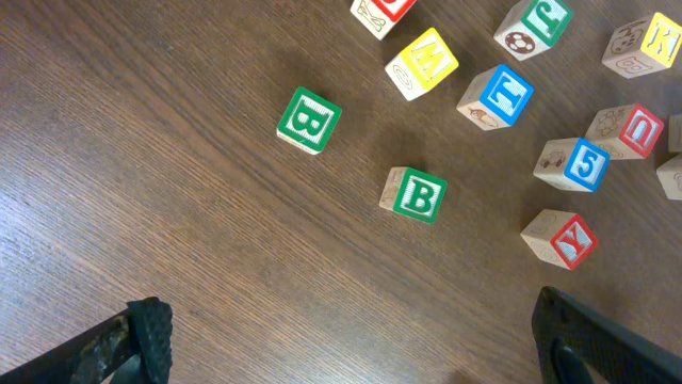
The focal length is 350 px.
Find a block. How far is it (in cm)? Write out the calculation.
Pixel: (424, 63)
Edges: (397, 85), (447, 45)
Apparent span = sqrt((447 - 397)**2 + (85 - 45)**2) = 64 px
Physical span ~ 4.0 cm
Depth = focal length * physical span / apparent span = 350 * 4.0 / 64 = 21.9 cm
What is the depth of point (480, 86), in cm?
23.4
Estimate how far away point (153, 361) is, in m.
0.087
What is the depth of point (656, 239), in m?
0.292
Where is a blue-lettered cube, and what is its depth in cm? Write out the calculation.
Pixel: (571, 165)
Edges: (561, 189), (584, 140)
Apparent span = sqrt((584 - 561)**2 + (189 - 140)**2) = 54 px
Physical span ~ 3.9 cm
Depth = focal length * physical span / apparent span = 350 * 3.9 / 54 = 25.3 cm
